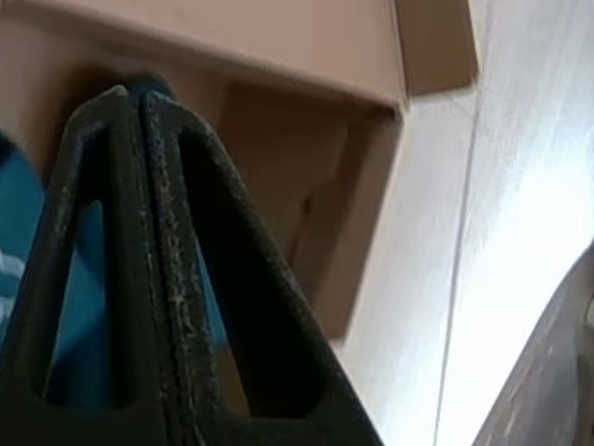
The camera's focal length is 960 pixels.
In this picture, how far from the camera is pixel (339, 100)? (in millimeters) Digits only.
534
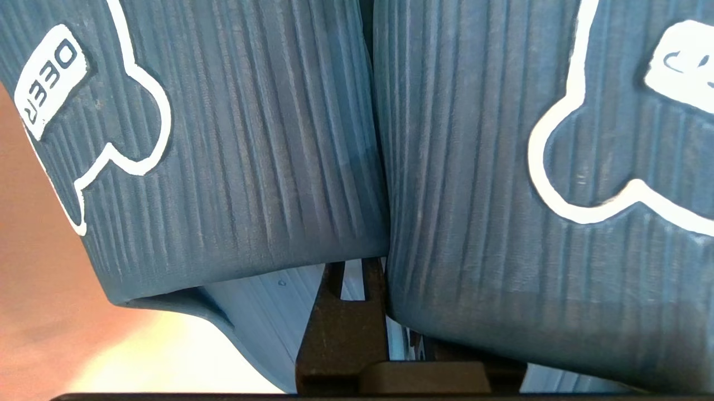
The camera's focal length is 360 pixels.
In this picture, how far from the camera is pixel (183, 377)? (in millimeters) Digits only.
343
